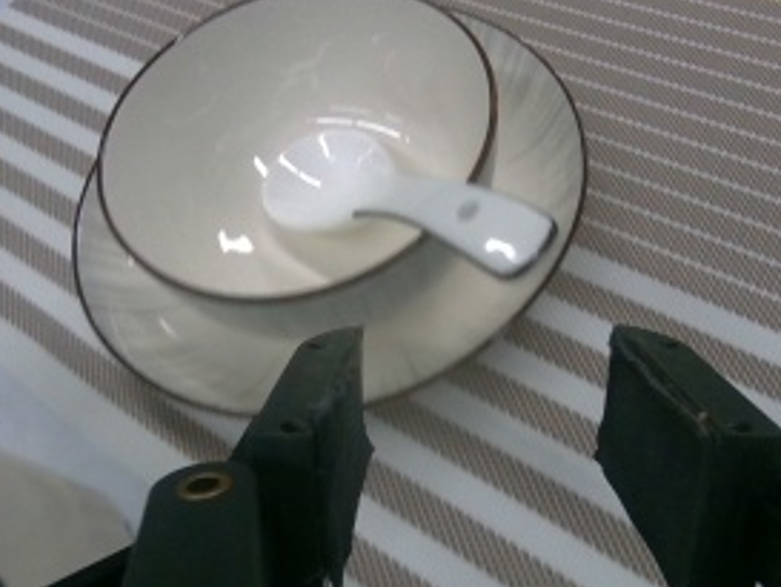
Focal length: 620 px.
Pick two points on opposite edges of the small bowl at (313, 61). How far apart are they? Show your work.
Physical size: about 11.1 cm
Edges: (109, 222), (485, 60)
Size in the image = sqrt((485 - 109)^2 + (222 - 60)^2) = 409 px
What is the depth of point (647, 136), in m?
0.245
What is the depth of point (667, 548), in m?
0.080
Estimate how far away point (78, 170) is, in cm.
28.4
